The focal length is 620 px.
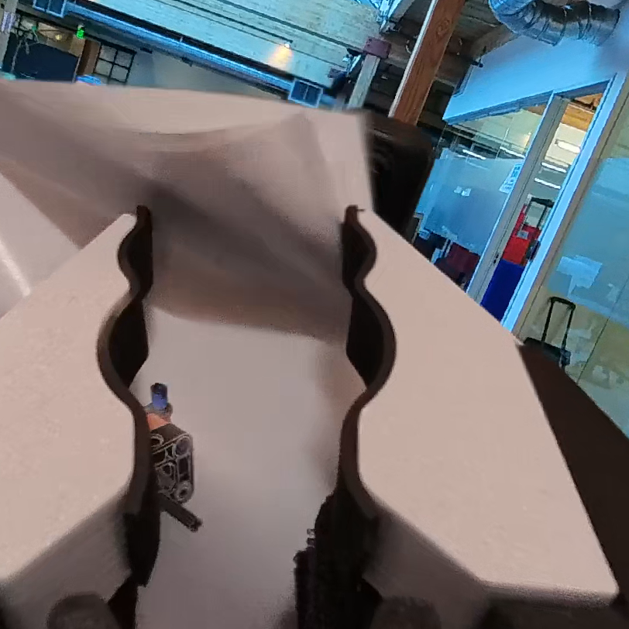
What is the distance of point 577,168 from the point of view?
441.8 cm

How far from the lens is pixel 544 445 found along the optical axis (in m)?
0.081

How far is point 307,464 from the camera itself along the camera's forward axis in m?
0.149

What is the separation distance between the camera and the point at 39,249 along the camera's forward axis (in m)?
0.170

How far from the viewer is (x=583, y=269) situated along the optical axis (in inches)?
160.71
